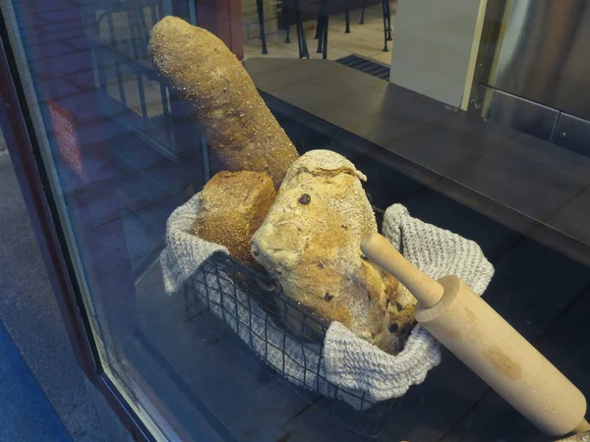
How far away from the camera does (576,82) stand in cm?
81

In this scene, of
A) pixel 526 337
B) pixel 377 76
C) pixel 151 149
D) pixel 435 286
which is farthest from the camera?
pixel 377 76

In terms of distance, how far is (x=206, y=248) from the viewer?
63cm

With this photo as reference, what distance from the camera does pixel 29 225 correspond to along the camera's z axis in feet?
5.20

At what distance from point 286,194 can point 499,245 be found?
0.35 m

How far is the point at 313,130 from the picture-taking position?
39.7 inches

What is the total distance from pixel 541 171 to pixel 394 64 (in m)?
0.43

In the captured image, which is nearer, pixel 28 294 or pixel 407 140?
pixel 407 140

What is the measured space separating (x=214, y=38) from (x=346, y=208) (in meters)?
0.31

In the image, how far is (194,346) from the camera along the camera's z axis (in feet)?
2.43

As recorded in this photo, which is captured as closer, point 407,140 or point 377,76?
point 407,140

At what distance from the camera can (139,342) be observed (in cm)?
80

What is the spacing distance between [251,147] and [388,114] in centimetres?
42

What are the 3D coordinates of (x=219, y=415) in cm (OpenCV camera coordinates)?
(-9, 24, 68)

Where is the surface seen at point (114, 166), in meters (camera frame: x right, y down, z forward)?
(-0.24, -0.07, 0.73)

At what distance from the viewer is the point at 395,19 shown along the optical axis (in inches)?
41.0

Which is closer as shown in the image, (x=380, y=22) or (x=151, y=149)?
(x=151, y=149)

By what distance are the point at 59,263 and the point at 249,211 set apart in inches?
11.7

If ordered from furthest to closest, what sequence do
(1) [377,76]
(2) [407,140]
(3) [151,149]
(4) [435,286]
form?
(1) [377,76]
(2) [407,140]
(3) [151,149]
(4) [435,286]

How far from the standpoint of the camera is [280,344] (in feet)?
2.11

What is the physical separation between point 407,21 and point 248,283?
2.19 feet

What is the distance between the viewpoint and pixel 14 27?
0.57 m

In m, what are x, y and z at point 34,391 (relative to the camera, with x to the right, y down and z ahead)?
(-0.55, 0.36, 1.18)
